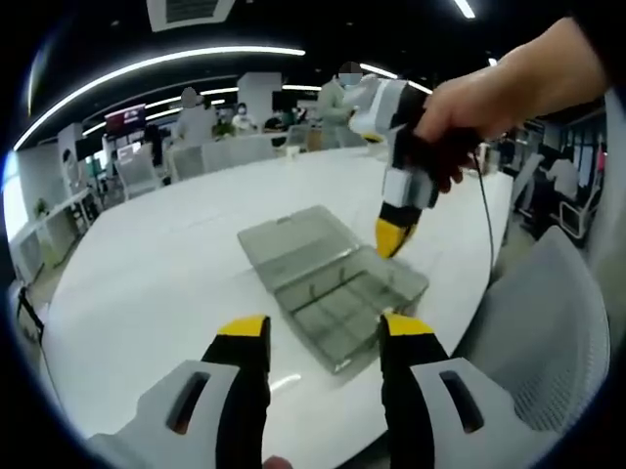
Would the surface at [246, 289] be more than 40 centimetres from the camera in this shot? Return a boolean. false
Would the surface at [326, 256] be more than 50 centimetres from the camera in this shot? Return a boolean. false
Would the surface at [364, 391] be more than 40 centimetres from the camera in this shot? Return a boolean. false
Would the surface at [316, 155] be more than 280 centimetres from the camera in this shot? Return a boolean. false
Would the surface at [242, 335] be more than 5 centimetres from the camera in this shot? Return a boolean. true
